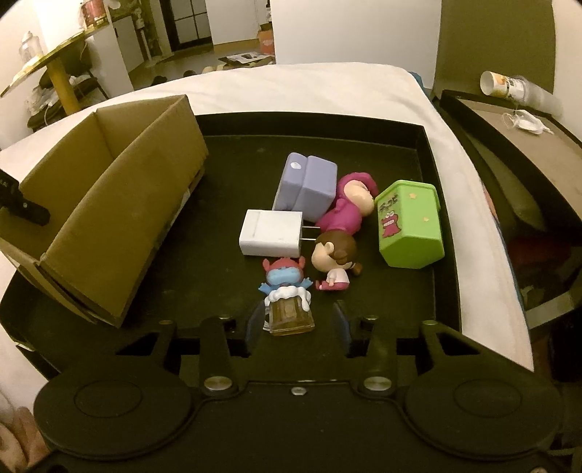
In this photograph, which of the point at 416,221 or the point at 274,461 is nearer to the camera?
the point at 274,461

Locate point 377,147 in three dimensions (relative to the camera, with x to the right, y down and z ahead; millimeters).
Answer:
(97, -113, 307)

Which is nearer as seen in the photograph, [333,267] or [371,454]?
[371,454]

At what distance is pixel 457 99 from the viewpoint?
36.6 centimetres

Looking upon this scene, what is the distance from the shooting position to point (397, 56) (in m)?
1.149

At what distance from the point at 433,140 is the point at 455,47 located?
0.402 meters

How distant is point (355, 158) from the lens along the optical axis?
0.972 feet

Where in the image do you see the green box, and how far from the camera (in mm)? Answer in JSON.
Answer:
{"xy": [409, 226], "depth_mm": 168}

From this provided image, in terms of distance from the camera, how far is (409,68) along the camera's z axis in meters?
1.196

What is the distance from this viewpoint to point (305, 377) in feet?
0.506

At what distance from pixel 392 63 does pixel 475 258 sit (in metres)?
1.451

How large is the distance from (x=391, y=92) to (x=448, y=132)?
0.470 feet

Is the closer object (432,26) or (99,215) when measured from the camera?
(99,215)

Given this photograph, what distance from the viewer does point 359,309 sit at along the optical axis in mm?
179

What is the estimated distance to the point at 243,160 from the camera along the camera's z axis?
0.307 metres

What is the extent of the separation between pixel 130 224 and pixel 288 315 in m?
0.128

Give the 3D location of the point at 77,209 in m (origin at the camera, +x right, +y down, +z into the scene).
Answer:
(-0.132, -0.018, 0.120)

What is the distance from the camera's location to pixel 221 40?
6.464ft
